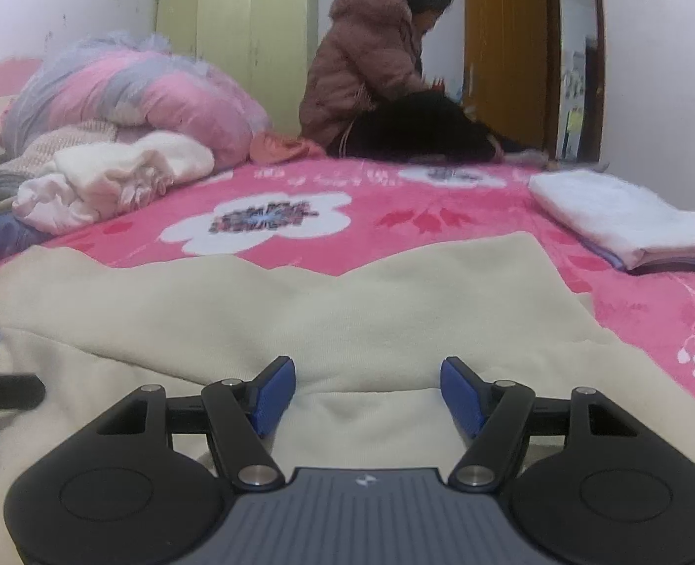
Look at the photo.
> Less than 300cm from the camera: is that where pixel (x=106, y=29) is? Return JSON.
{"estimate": true}
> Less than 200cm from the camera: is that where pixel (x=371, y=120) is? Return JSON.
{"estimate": true}
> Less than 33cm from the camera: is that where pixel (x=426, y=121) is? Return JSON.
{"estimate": false}
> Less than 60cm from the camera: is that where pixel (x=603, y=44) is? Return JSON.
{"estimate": false}
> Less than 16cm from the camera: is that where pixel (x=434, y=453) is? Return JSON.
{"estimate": true}
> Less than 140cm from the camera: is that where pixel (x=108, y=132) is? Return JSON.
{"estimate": true}
